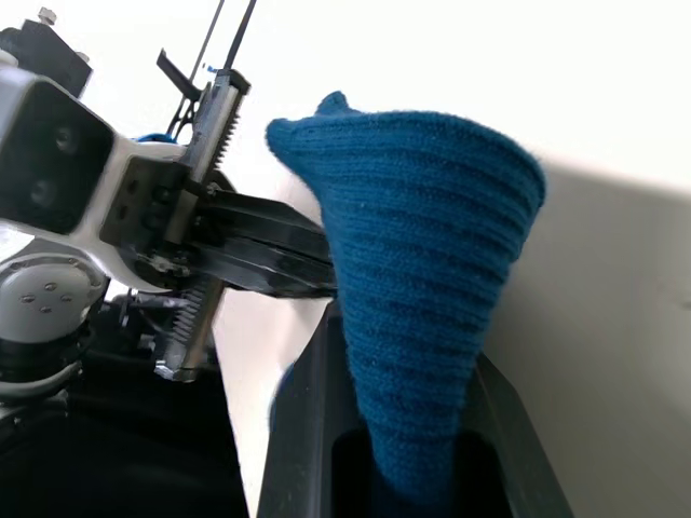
I want the depth gap: how far behind the fabric @ (x=422, y=323) is the point at (x=290, y=310)? Measure in centimetres. -> 16.5 centimetres
Tell me how far into the scene the point at (x=209, y=227) sits, measured from the camera. Measure in centimetres. -> 15.8 centimetres
What's the distance from my viewpoint to the point at (x=55, y=116)? Measure in centimetres. -> 12.3 centimetres
Depth of the point at (x=198, y=205) from the viewer? Measure in centimetres. -> 15.9 centimetres
the depth at the point at (x=73, y=203)? Measure in centimetres. -> 13.8 centimetres
The point at (x=218, y=290) is how far from the camera? Measure in centimetres. -> 17.1 centimetres
